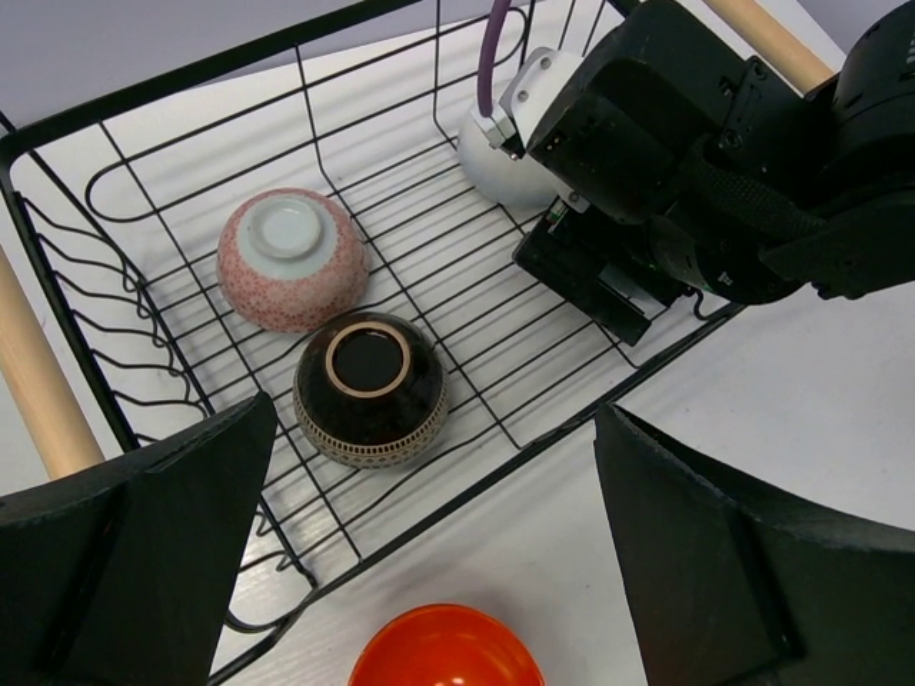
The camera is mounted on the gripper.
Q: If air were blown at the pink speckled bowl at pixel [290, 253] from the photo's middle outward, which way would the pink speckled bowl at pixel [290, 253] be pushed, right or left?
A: left
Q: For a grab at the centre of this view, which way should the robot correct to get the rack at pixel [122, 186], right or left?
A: left
